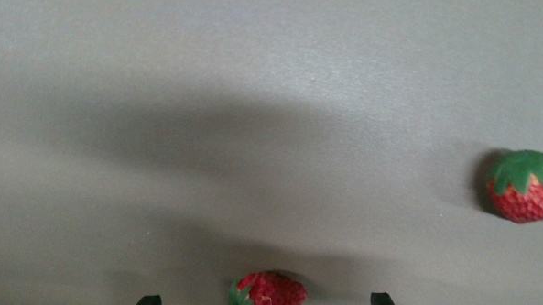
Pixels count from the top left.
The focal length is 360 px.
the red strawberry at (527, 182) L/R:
Right.
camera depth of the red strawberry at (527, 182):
14.8 centimetres.
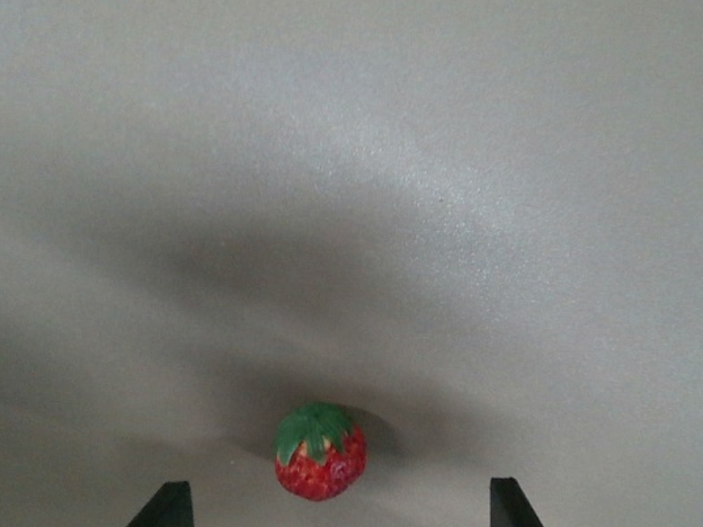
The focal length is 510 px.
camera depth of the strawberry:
16.2 centimetres.
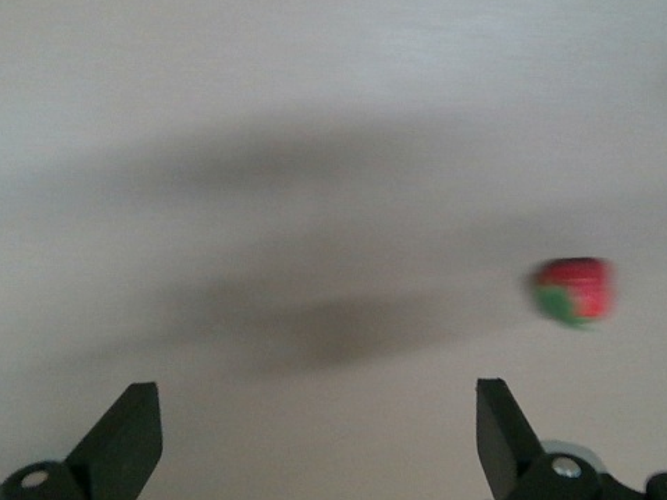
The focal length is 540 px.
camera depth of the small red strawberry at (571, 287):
24.5 centimetres.
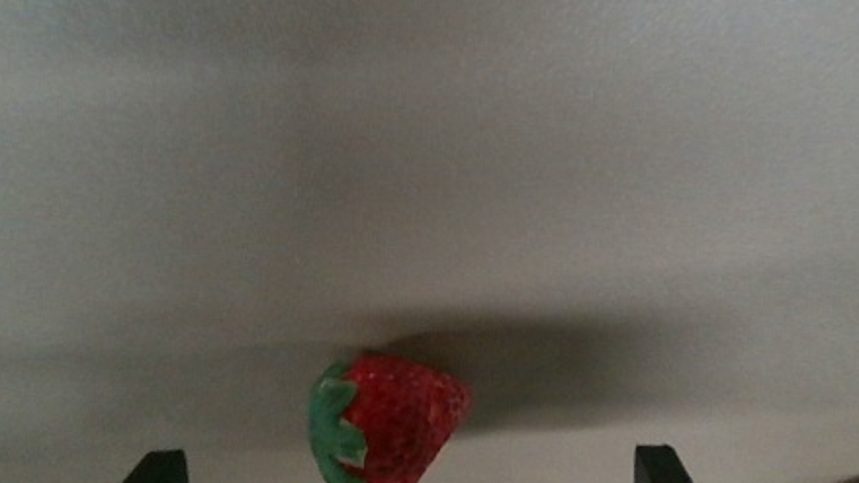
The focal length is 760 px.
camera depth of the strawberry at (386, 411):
16.6 centimetres.
